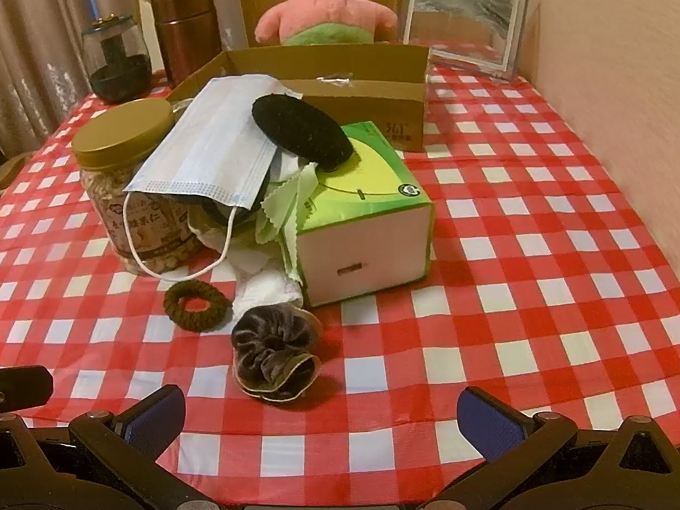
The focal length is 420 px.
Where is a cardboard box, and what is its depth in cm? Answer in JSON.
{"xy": [364, 238], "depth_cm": 27.6}
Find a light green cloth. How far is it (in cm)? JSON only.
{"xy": [282, 210], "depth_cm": 26.4}
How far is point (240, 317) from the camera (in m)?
0.27
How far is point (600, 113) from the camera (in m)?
0.40
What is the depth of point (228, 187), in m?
0.25
